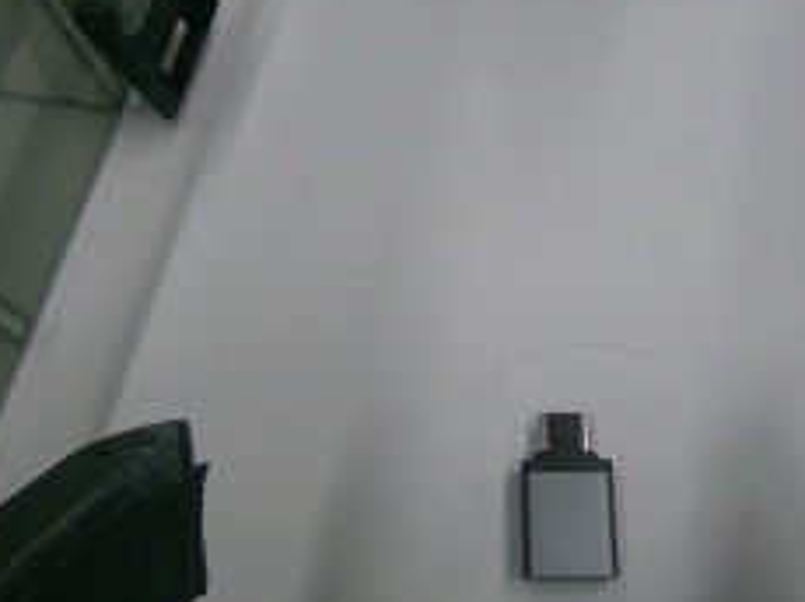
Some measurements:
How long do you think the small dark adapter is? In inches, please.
1.0 inches.
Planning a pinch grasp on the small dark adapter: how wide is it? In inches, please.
About 0.5 inches.
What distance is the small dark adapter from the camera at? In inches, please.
4.6 inches or so.
